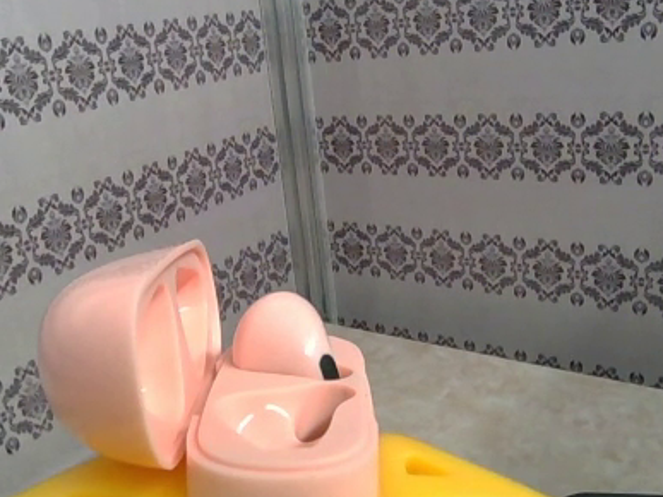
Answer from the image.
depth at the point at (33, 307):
566 mm
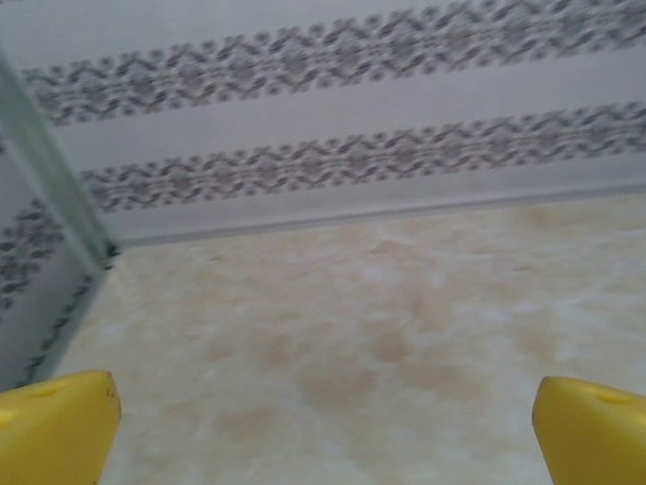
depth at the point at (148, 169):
556 mm
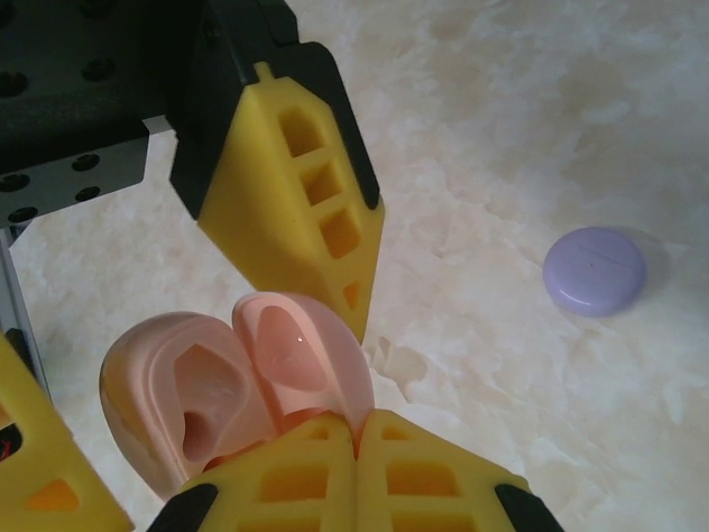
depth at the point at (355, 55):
403 mm
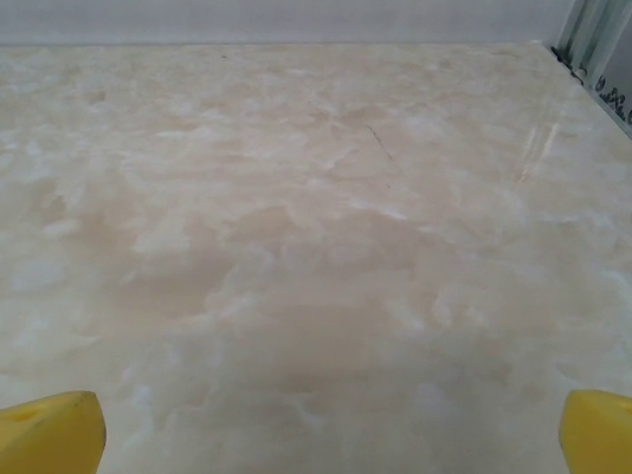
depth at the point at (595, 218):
257 mm
